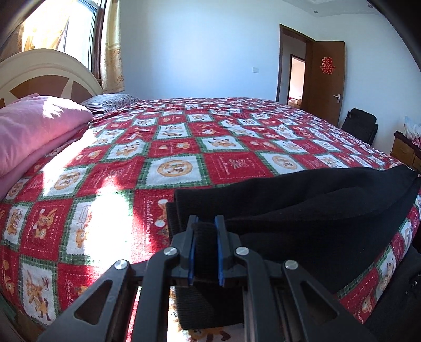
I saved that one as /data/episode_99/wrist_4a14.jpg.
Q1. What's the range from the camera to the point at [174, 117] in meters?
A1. The z-distance from the camera to the point at [174, 117] is 0.534 m.

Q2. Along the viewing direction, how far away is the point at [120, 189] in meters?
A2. The estimated depth of the point at [120, 189] from the camera is 0.187 m.

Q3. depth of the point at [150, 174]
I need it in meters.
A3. From the lens, the point at [150, 174] is about 0.218 m away.

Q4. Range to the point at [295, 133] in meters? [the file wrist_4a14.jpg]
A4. The estimated depth of the point at [295, 133] from the camera is 0.485 m.

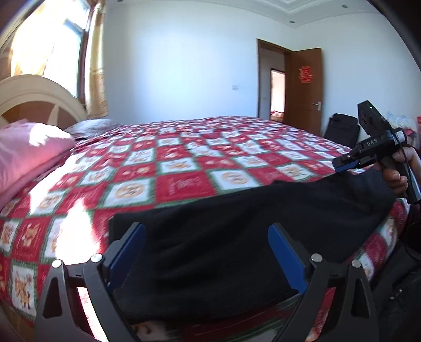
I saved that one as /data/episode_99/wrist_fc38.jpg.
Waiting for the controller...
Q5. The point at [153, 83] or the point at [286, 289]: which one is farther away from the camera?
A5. Measured from the camera, the farther of the point at [153, 83] and the point at [286, 289] is the point at [153, 83].

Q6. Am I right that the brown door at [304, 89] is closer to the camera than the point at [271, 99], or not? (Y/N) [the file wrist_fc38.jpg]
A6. Y.

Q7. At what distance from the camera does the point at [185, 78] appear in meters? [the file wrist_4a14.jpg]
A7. The point at [185, 78] lies at roughly 1.964 m from the camera.

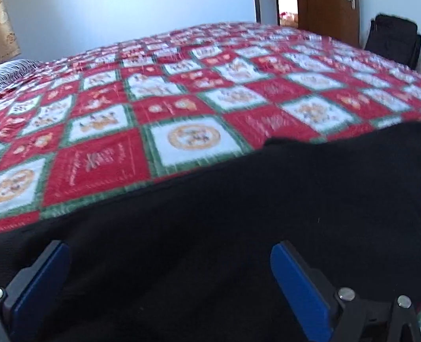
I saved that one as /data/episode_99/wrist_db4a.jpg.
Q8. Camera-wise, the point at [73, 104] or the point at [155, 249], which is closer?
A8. In the depth comparison of the point at [73, 104] and the point at [155, 249], the closer one is the point at [155, 249].

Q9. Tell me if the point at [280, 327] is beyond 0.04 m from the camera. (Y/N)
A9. Y.

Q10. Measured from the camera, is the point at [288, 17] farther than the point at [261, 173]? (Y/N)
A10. Y.

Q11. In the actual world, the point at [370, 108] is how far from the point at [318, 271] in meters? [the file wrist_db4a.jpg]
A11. The point at [318, 271] lies at a distance from the point at [370, 108] of about 0.315 m.

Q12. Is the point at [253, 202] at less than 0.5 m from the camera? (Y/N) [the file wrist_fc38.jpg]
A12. Y.

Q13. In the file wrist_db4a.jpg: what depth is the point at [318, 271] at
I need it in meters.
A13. Seen from the camera, the point at [318, 271] lies at a depth of 0.083 m.

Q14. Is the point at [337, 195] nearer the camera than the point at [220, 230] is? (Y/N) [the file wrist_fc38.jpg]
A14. N.

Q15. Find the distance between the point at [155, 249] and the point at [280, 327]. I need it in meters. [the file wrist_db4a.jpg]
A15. A straight line from the point at [155, 249] to the point at [280, 327] would be 0.080 m long.

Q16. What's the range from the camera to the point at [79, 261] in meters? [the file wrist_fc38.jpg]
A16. The picture puts the point at [79, 261] at a depth of 0.129 m.

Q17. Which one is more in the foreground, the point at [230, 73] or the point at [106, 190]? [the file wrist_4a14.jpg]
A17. Between the point at [106, 190] and the point at [230, 73], the nearer to the camera turns out to be the point at [106, 190].

